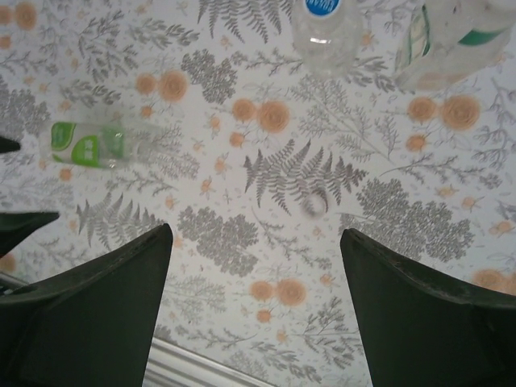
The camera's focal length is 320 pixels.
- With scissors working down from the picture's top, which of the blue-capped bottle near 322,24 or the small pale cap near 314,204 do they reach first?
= the blue-capped bottle
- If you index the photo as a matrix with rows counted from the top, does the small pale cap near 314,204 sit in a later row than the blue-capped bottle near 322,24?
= yes
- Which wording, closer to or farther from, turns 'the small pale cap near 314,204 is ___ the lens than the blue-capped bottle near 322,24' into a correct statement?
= farther from
